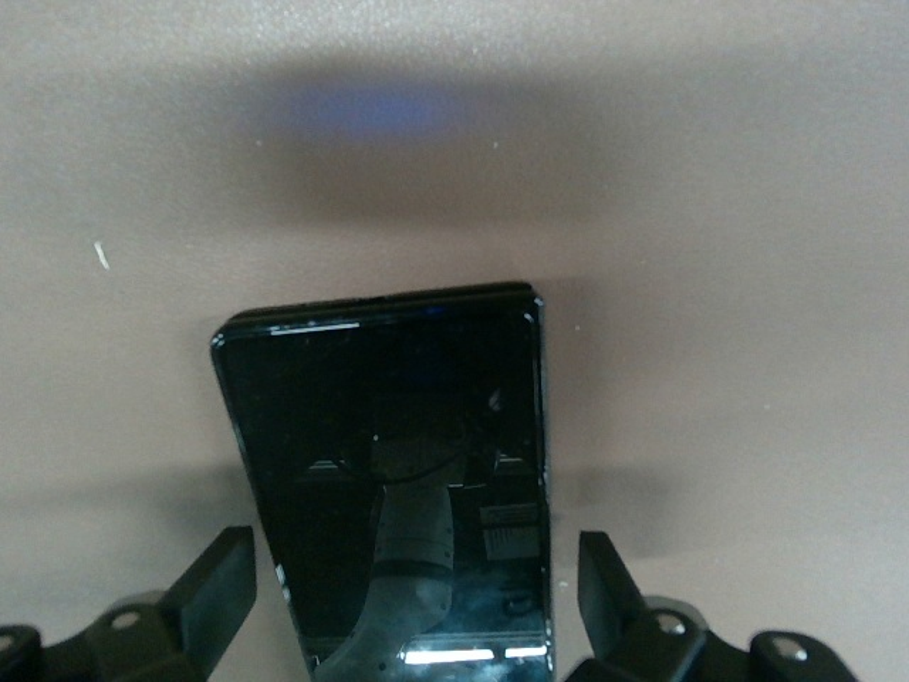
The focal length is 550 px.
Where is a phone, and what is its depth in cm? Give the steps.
Location: (387, 415)
Opposite edges: (255, 491), (546, 481)
Size in pixels = sqrt((546 - 255)^2 + (491 - 481)^2) = 291 px
True size: about 7.0 cm
Depth = focal length * true size / size in pixels = 550 * 7.0 / 291 = 13.2 cm
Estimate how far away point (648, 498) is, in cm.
15.2
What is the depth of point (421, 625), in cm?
14.4
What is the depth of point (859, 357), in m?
0.14
